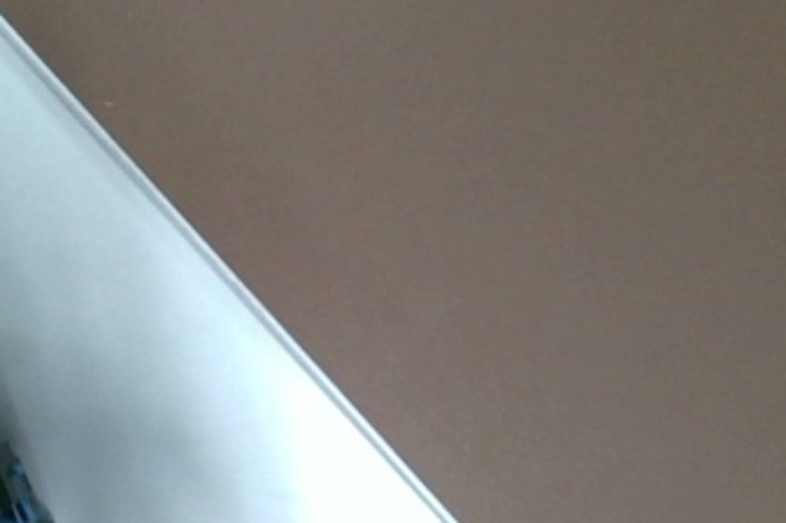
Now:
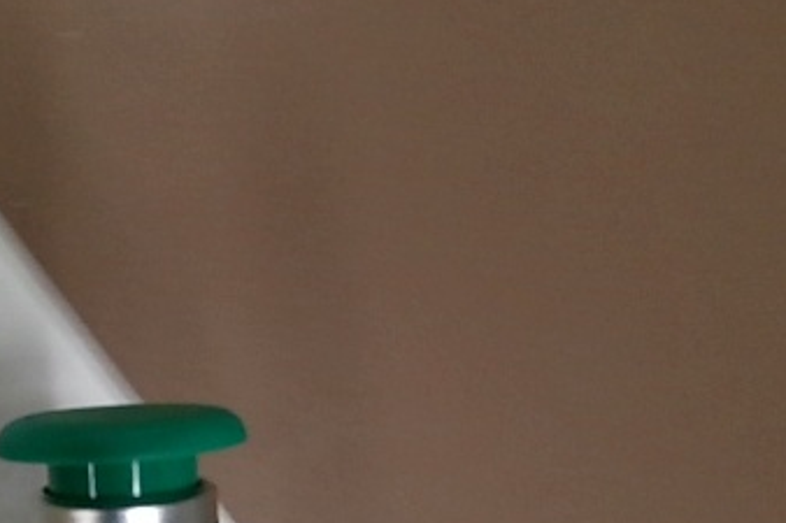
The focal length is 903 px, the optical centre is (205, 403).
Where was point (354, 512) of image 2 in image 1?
[438, 362]
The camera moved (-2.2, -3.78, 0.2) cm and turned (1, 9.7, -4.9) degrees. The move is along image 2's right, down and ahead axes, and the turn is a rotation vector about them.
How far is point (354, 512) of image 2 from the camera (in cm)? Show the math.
In image 1: (438, 362)
Lens distortion: small
Corrected for the turn = (438, 362) rotated by (-1, -9.7, 4.9) degrees = (282, 392)
Parallax in y = 392 - 512 = -120 px
Pixels from centre = 392 - 403 = -11 px
Depth = (focal length · move down - pixels from centre · move ahead) / parallax = (903 · (-3.78) - (-11) · 0.2) / (-120) = (-3413.34 - (-2.2)) / (-120) = -3411.14 / (-120) = 28.4 cm
